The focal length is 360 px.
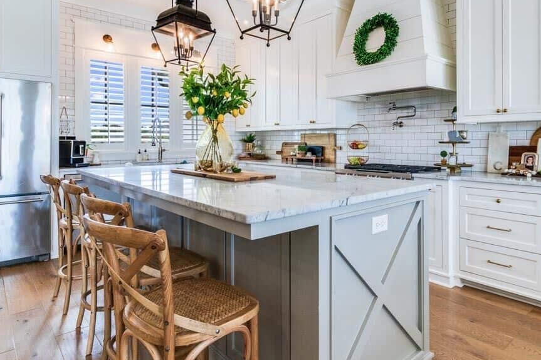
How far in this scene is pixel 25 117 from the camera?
380cm

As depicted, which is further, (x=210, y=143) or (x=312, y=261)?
(x=210, y=143)

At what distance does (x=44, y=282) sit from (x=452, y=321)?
11.1 feet

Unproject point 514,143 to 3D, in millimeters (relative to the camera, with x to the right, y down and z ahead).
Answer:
(2209, -335, 3067)

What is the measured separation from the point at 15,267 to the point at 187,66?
9.21ft

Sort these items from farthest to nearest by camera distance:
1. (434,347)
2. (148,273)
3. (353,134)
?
(353,134)
(434,347)
(148,273)

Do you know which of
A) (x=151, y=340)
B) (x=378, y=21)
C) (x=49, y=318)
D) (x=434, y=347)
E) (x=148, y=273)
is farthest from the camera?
(x=378, y=21)

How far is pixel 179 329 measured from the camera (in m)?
1.33

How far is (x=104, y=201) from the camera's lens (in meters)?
1.54

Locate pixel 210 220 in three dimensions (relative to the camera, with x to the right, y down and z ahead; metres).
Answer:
(-0.22, 0.15, 1.38)

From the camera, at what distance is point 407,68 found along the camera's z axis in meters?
3.24

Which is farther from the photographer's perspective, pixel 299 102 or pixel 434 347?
pixel 299 102

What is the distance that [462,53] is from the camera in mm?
3022

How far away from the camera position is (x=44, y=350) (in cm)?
232

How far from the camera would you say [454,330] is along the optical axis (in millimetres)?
2344

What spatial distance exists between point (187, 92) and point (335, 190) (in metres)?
1.17

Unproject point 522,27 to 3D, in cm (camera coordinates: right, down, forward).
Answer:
(201, -121, 263)

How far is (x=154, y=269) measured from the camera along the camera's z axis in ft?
5.92

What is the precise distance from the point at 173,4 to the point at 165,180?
3.59 m

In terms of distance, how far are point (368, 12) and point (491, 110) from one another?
168 cm

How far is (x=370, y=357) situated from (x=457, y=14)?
2906mm

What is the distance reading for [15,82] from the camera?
12.3 feet

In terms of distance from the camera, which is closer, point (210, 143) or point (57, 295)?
point (210, 143)
